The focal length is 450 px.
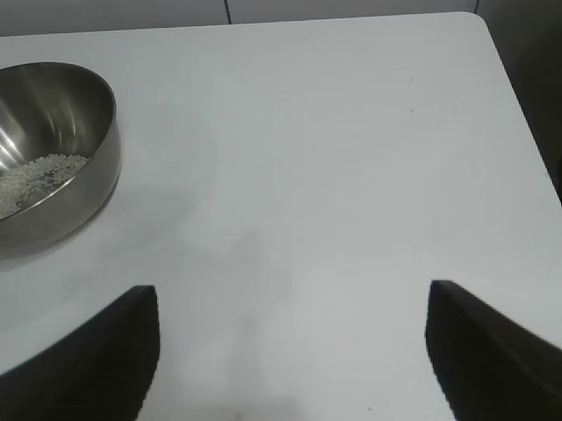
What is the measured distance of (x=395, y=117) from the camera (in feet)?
1.626

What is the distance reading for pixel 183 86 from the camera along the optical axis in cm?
55.5

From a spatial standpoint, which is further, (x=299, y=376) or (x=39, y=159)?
(x=39, y=159)

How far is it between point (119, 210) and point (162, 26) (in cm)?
39.5

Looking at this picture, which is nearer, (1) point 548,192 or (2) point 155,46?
(1) point 548,192

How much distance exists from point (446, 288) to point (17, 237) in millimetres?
337

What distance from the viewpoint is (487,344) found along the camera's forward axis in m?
0.090

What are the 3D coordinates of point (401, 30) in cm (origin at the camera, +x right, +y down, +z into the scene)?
(15.9, -23.0, 61.1)

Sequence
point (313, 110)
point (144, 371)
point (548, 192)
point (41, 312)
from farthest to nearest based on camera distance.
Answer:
point (313, 110) > point (548, 192) > point (41, 312) > point (144, 371)

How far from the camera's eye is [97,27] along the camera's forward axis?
0.706 meters

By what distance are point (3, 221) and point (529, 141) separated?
18.71 inches

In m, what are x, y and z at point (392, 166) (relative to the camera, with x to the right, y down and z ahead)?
(0.108, -0.035, 0.449)

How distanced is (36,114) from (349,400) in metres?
0.401

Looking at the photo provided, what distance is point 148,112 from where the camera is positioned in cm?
52.3

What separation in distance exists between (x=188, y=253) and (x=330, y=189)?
14.6cm

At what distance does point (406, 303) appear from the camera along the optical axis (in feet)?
1.160

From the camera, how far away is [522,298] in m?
0.352

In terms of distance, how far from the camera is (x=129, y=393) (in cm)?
10.2

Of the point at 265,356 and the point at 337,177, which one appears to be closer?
the point at 265,356

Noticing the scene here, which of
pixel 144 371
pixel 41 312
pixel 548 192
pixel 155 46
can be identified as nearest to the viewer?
pixel 144 371

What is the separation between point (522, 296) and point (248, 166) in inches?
10.59

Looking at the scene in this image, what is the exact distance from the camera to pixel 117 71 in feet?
1.908

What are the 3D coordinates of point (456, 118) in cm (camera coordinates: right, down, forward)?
(18.6, -8.8, 48.8)
